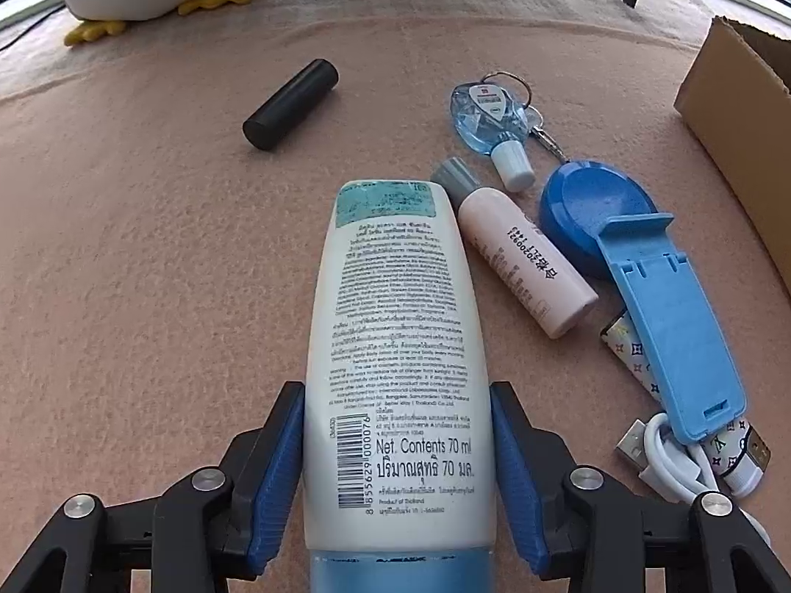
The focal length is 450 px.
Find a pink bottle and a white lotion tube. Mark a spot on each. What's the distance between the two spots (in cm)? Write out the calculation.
Pink bottle: pixel (498, 229), depth ≈ 13.8 cm
White lotion tube: pixel (400, 481), depth ≈ 8.7 cm
Gap across the image ≈ 6.5 cm
Depth gap = 13.8 - 8.7 = 5.1 cm
Distance = √(gap across the image² + depth gap²) = √(6.5² + 5.1²) = 8.3 cm
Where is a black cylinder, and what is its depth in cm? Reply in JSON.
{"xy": [302, 93], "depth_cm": 17.7}
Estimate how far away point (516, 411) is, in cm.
9.9
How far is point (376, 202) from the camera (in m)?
0.13
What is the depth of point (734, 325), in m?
0.14
